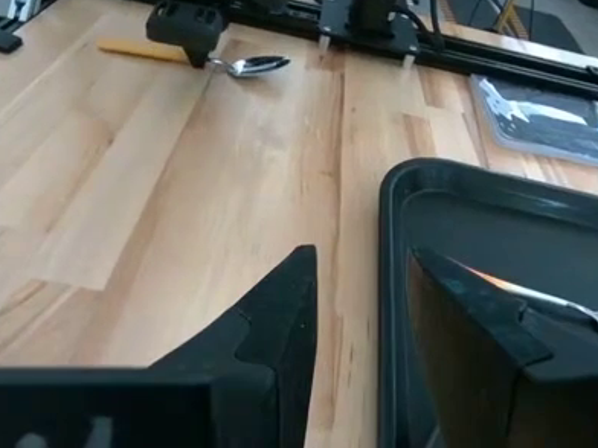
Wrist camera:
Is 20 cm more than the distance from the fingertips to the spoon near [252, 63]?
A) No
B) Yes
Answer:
A
